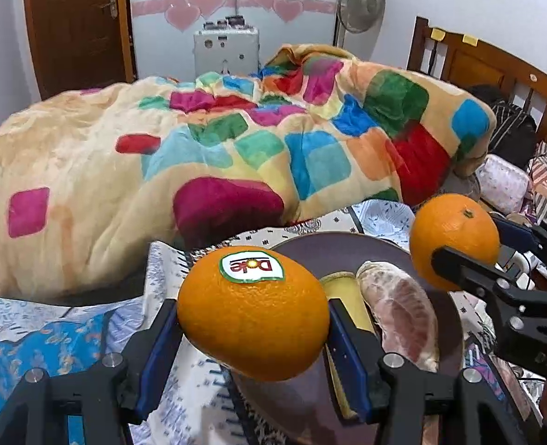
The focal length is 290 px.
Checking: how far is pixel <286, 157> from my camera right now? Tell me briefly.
Depth: 46.6cm.

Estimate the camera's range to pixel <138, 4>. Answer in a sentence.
Its depth is about 122.9cm.

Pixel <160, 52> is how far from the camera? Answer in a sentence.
Its depth is about 150.3cm.

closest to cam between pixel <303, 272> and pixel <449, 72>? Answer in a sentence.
Pixel <303, 272> is closest.

